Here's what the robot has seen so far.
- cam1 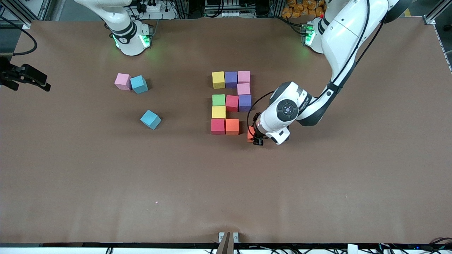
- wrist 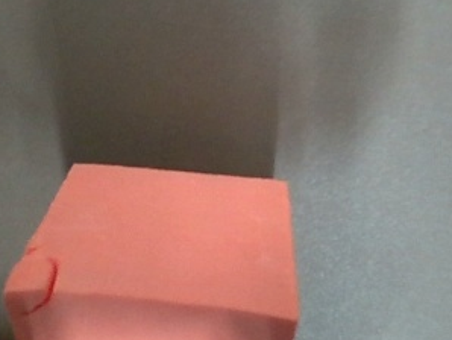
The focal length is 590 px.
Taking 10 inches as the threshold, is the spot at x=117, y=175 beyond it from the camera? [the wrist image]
No.
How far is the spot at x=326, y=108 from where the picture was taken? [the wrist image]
It's roughly 7.1 inches from the lens.
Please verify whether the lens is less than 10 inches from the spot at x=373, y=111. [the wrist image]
Yes.
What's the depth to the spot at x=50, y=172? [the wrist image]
7.8 inches, roughly.
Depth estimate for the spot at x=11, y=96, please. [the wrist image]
I'd say 7.4 inches.
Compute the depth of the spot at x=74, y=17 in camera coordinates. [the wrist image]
I'd say 6.9 inches.
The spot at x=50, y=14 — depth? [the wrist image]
Roughly 6.9 inches from the viewpoint.
